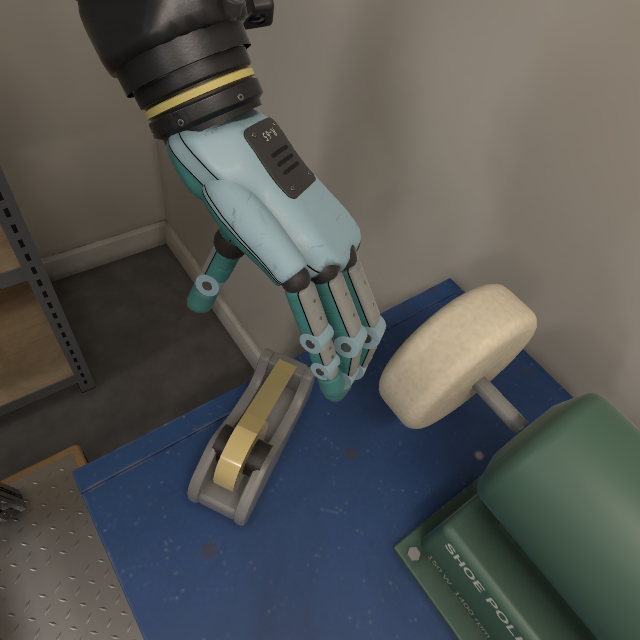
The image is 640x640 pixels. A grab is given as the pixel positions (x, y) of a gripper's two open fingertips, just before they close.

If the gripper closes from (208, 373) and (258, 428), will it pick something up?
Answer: No

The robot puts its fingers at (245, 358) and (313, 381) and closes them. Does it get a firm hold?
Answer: No

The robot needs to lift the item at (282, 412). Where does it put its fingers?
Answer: [[219, 408], [293, 443]]

